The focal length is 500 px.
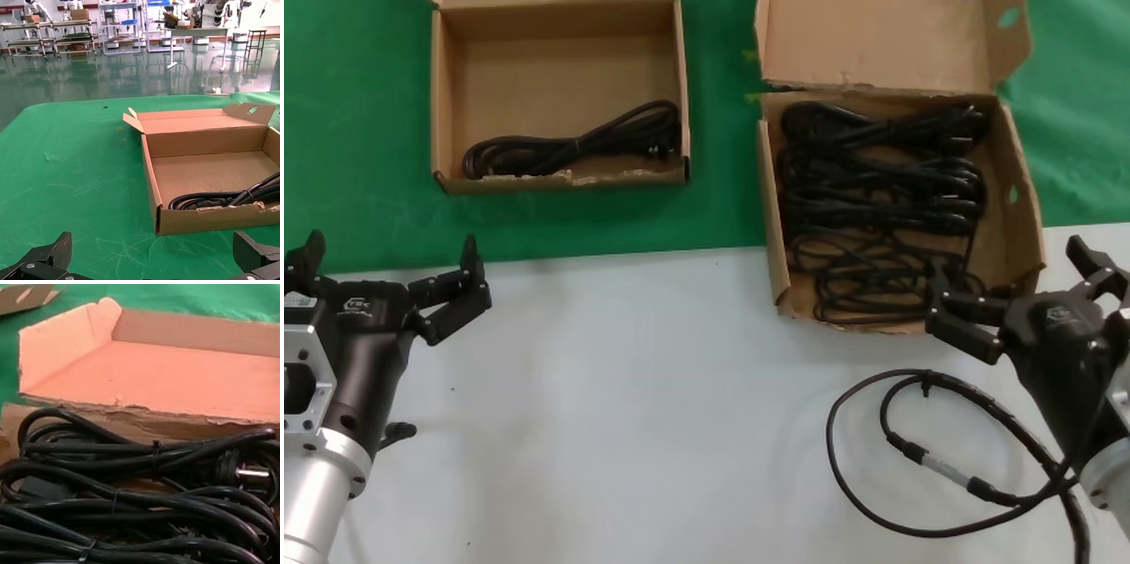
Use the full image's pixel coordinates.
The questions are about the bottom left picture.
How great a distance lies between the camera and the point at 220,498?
30.0 cm

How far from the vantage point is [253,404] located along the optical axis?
16.21 inches

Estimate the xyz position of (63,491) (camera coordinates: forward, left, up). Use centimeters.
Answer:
(33.9, 4.8, -4.3)

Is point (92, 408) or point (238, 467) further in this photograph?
point (92, 408)

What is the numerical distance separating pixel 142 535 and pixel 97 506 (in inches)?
1.27

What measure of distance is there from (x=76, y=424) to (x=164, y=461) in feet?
0.25

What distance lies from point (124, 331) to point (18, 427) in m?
0.20

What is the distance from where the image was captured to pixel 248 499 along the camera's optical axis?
0.29 m

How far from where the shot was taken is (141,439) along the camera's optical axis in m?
0.37

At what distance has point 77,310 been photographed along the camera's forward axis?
0.49m

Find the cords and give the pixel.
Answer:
(137, 514)

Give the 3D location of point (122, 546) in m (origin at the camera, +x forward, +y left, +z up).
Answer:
(0.282, 0.009, -0.066)

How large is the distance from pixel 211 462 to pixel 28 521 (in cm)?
11.6

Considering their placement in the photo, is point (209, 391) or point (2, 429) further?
point (209, 391)

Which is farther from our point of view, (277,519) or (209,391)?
(209,391)

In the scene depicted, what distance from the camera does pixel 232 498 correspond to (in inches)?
11.69

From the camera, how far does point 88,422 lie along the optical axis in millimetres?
373

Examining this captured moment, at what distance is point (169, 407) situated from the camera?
411mm
